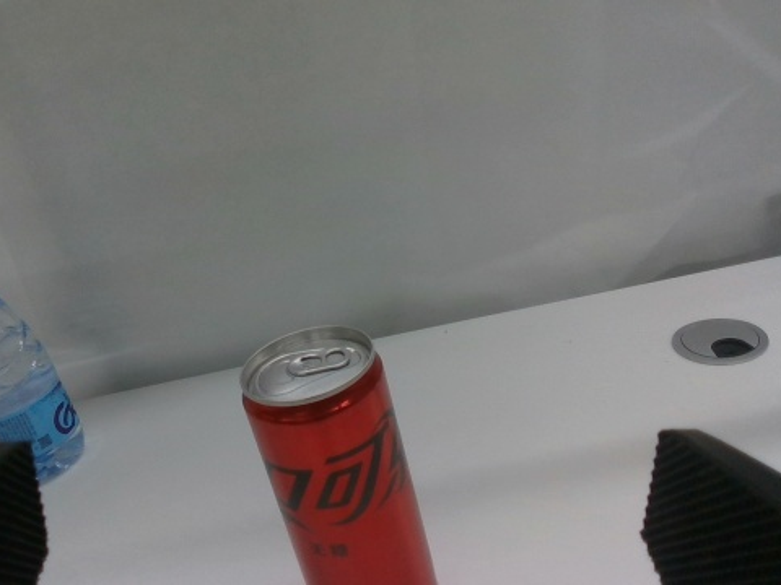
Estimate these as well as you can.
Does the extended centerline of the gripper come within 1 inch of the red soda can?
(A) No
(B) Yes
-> A
